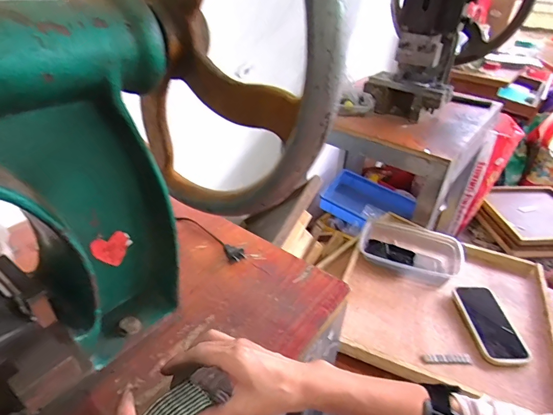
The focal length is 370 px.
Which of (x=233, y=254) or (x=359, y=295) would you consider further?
(x=359, y=295)

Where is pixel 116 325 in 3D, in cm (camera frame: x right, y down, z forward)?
(-18.3, 13.5, 41.6)

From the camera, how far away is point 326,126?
292 millimetres

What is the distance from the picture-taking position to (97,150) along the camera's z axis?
1.176 ft

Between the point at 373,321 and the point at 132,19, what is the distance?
0.62m

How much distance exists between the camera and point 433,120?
107.0 centimetres

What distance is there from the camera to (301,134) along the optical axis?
302mm

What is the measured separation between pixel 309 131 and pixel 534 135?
2.28 metres

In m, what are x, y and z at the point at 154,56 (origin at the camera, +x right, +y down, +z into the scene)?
(-0.106, -0.131, 0.317)

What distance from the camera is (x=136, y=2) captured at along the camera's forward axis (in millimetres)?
311

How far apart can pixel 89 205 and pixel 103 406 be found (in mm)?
203

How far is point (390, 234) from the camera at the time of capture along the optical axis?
89.8cm

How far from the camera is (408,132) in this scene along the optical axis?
966 mm

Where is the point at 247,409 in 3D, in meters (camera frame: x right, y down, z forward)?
(-0.025, 0.177, 0.321)

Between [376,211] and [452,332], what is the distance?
78.0 cm

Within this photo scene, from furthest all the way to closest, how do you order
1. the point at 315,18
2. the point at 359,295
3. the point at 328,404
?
1. the point at 359,295
2. the point at 328,404
3. the point at 315,18

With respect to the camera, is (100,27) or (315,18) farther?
(100,27)

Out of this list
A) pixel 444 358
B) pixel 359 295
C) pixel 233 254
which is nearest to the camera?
pixel 233 254

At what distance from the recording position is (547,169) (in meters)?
2.04

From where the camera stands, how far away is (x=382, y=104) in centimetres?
109.0

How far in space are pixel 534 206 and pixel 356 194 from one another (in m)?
0.82

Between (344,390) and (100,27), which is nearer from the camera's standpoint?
(100,27)

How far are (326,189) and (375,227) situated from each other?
638 mm
